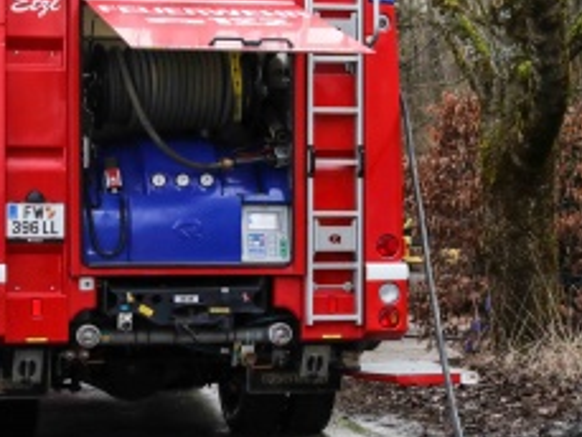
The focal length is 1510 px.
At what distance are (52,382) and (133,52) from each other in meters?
1.91

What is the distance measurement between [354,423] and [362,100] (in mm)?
2793

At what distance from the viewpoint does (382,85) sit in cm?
853

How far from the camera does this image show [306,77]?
844cm

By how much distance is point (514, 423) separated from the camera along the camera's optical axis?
32.3 feet

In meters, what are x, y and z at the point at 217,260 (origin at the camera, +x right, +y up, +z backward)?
(-0.40, -0.23, -8.29)

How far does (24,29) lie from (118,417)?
361cm

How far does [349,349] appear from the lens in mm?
8691

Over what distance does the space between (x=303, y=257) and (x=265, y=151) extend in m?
0.66

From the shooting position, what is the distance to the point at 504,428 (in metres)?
9.67

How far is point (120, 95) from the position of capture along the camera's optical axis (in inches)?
329

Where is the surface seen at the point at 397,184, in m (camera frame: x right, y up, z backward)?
(0.60, 0.19, -8.56)

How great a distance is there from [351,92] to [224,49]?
1002 mm

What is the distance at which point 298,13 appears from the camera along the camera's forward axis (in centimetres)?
835

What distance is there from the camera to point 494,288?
12.5 metres

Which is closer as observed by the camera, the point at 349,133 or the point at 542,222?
the point at 349,133

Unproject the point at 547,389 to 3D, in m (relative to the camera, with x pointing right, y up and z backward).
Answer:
(1.86, -1.25, -11.02)

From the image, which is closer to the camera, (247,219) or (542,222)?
(247,219)

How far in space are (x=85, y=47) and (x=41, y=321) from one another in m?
1.55

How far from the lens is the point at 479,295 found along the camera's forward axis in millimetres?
14309

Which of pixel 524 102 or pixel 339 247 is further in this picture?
pixel 524 102
